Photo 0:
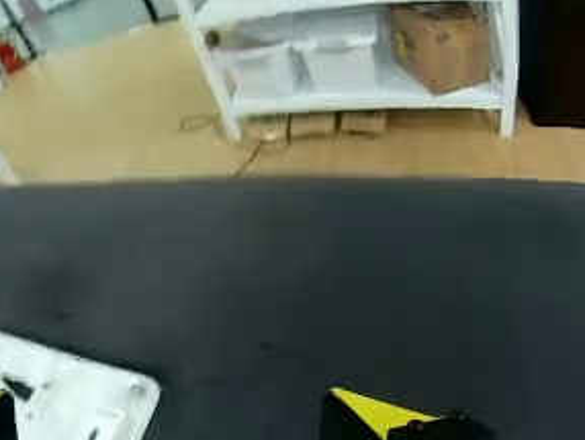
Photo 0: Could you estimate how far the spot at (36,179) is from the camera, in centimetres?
Roughly 186.4 cm.
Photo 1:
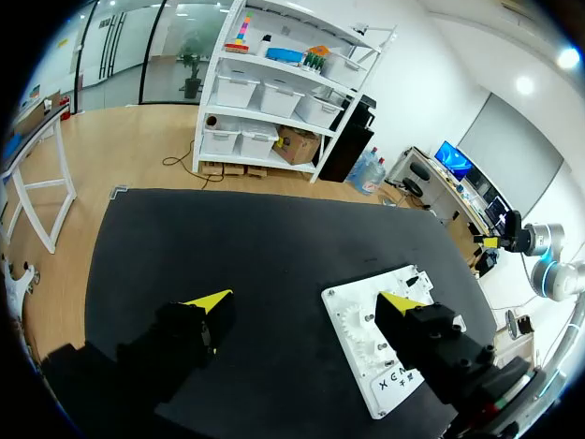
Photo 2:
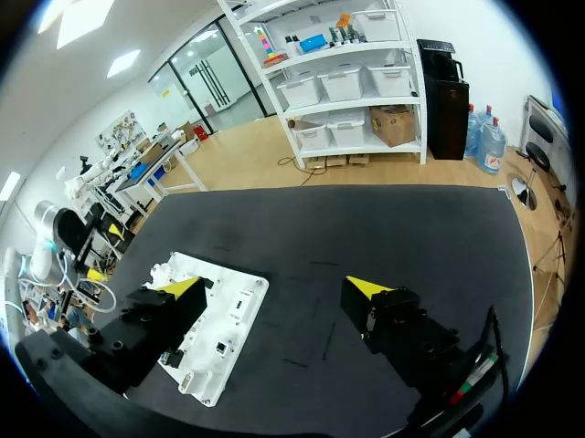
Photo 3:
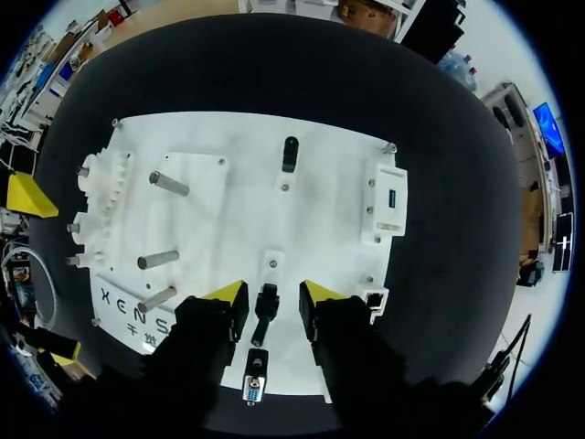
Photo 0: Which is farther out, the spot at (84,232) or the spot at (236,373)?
The spot at (84,232) is further away.
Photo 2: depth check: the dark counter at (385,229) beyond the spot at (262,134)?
No.
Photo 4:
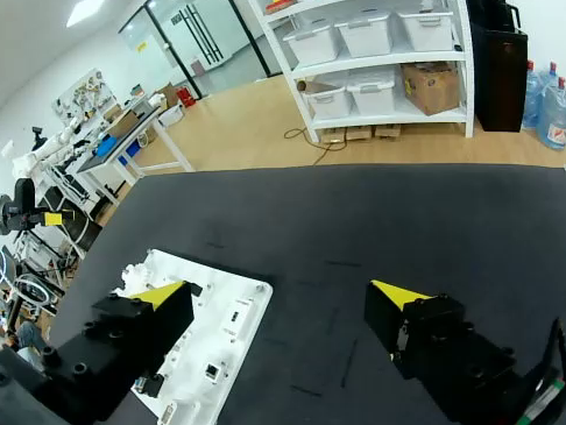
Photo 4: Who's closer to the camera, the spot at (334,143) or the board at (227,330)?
The board at (227,330) is nearer.
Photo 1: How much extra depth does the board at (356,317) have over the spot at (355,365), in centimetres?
It's 5.6 cm farther away.
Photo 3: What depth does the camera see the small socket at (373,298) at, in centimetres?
It's 11.7 cm away.
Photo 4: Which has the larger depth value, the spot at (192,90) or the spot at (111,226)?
The spot at (192,90) is more distant.
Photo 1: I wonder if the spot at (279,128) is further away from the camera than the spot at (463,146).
No.
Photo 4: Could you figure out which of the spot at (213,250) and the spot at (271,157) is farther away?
The spot at (271,157) is farther.
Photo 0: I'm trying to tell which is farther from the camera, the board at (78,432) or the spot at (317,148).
The spot at (317,148), it's more distant.
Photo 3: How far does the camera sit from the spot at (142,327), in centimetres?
The spot at (142,327) sits about 12.6 cm away.
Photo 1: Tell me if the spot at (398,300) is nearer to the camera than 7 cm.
No.
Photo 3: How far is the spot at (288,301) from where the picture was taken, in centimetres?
The depth is 13.1 cm.
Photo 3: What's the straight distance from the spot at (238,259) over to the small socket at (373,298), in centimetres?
It comes to 10.1 cm.
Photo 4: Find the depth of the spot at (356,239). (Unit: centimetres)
The depth is 30.3 cm.
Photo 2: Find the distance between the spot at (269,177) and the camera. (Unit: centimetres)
Close to 181.9 cm.
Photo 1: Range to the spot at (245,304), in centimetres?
The camera is 24.3 cm from the spot at (245,304).
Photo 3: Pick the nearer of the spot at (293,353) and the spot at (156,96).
The spot at (293,353) is nearer the lens.
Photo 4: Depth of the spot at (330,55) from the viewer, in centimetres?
Its depth is about 117.5 cm.
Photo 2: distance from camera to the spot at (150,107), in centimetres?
I'd estimate 281.6 cm.
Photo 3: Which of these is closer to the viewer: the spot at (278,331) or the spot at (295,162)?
The spot at (295,162).
